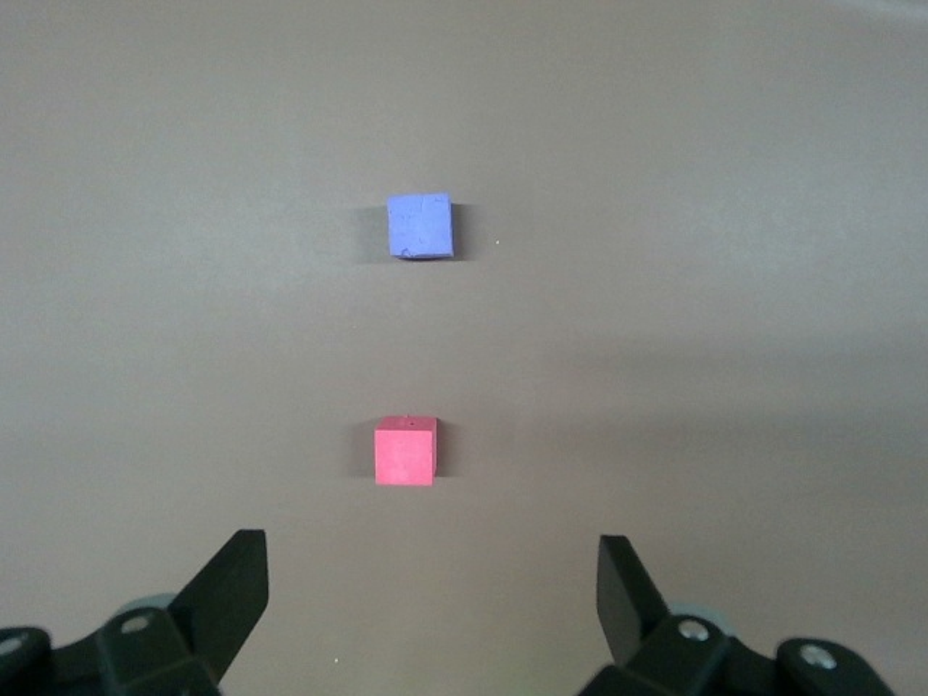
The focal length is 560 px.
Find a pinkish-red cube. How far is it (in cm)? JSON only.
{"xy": [403, 451], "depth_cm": 58.4}
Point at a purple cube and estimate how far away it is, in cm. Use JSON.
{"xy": [418, 226], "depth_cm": 55.5}
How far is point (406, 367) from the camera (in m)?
0.631
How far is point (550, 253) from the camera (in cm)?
61.5
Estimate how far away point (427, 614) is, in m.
0.664
